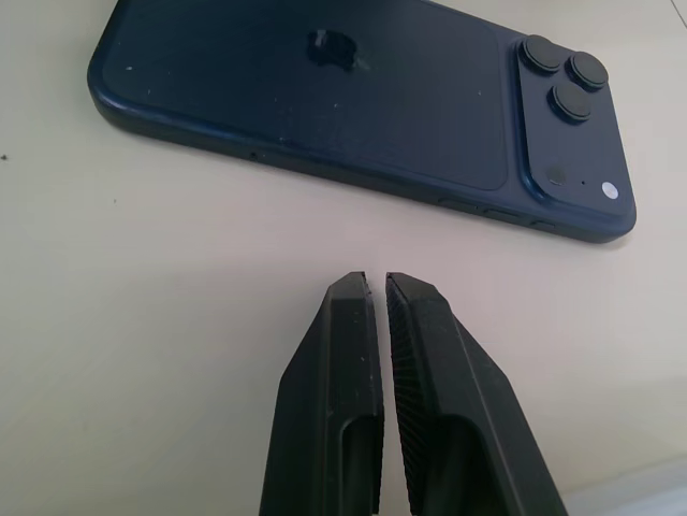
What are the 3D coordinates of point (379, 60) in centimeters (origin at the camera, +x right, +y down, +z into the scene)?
(1.2, -5.9, 12.5)

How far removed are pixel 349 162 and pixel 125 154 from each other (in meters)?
0.056

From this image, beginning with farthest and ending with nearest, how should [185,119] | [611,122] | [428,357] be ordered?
[611,122] > [185,119] > [428,357]

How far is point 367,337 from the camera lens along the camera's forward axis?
0.224ft

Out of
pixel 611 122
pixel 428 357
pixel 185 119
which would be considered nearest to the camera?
pixel 428 357

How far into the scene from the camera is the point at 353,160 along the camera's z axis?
0.360 ft

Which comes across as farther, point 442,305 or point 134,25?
point 134,25

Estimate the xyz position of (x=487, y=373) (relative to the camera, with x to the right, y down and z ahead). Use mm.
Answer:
(23, 18, 65)

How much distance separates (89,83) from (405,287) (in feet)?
0.289

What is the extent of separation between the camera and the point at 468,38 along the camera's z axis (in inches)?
5.62

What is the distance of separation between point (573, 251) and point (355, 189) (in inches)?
2.93

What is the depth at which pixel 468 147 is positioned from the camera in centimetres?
12.4

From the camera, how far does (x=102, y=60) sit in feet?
0.331

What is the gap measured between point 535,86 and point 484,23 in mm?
30

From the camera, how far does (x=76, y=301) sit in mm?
91

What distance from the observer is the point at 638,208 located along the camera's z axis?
0.488ft

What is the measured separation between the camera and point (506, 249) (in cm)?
12.7

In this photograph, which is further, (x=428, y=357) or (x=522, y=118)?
(x=522, y=118)

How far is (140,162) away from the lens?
0.105m

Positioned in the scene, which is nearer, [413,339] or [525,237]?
[413,339]

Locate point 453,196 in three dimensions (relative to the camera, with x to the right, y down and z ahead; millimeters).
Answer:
(32, -17, 118)

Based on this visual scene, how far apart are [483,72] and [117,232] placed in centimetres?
12.1

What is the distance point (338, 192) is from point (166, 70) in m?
0.053
